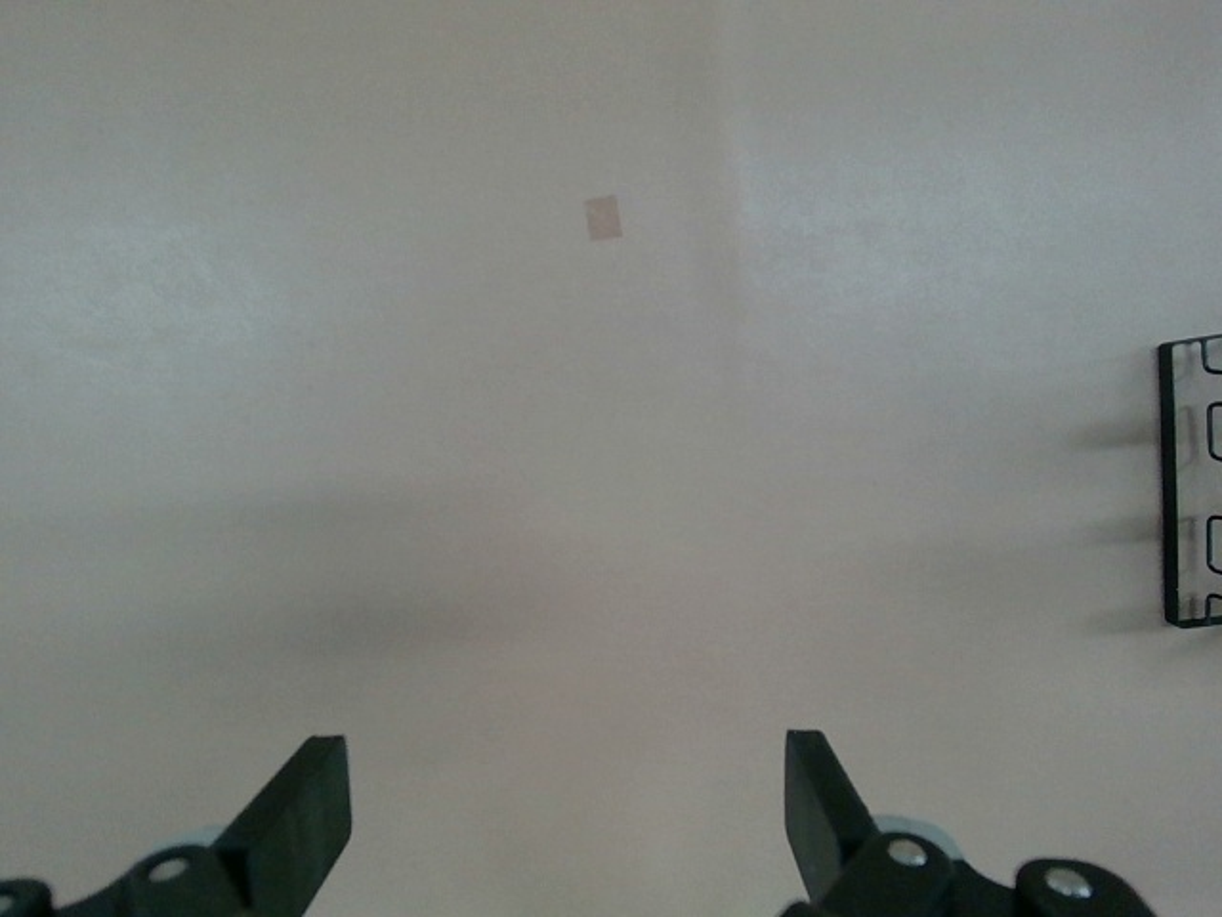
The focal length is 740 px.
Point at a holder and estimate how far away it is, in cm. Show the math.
Pixel: (1186, 478)
Edge pixels: (1189, 339), (1189, 627)
Apparent size = 627 − 339 = 288 px
True size ≈ 22.8 cm
Depth = focal length × true size / apparent size = 740 × 22.8 / 288 = 58.6 cm
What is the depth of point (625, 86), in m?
0.525
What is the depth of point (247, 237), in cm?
53.6
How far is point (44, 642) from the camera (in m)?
0.577
